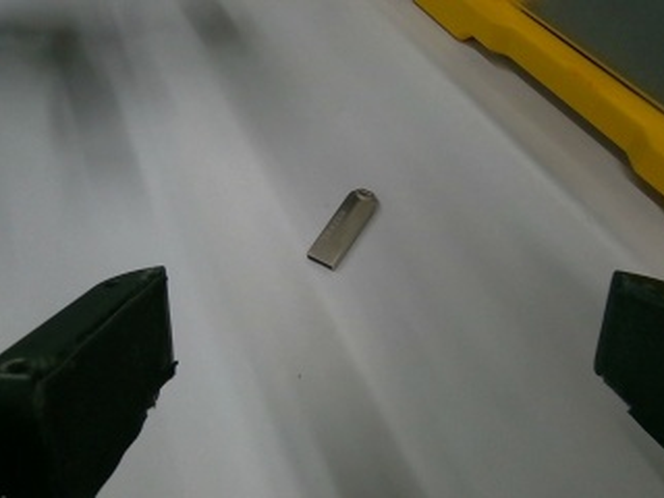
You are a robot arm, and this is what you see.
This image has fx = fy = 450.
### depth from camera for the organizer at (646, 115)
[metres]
0.172 m

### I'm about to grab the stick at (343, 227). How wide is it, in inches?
0.6 in

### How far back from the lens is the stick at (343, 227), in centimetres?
18.4 cm

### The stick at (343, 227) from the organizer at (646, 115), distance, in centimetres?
12.5 cm

